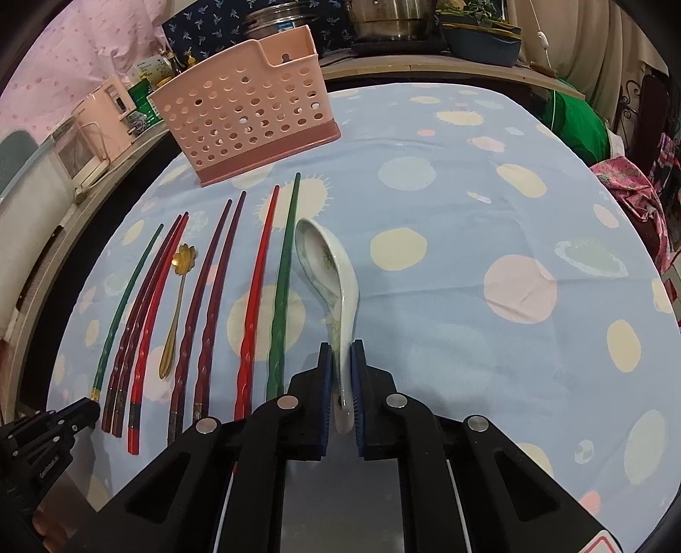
[request] How far is the white ceramic spoon at (327,272) located from the holder at (247,114), in millimeters? Return JSON.
[reply] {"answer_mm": 207}
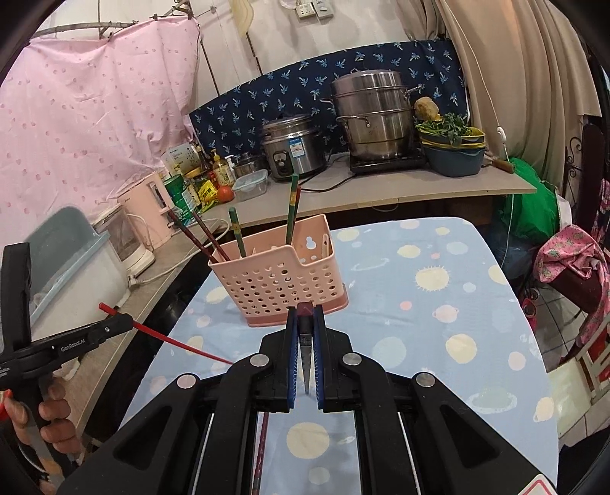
[request] How far is the dark brown chopstick at (305,356) located from pixel (339,169), in millimeters? Return JSON.
[reply] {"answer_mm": 912}
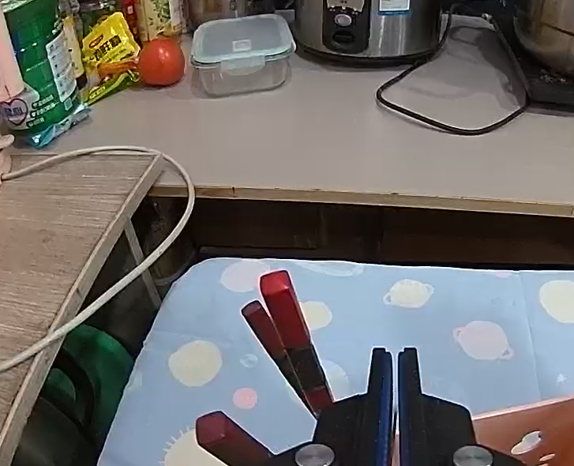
[request] How far is the pink utensil basket at (560,433) located from pixel (91,395), in millimeters? Return JSON.
[reply] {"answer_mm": 566}
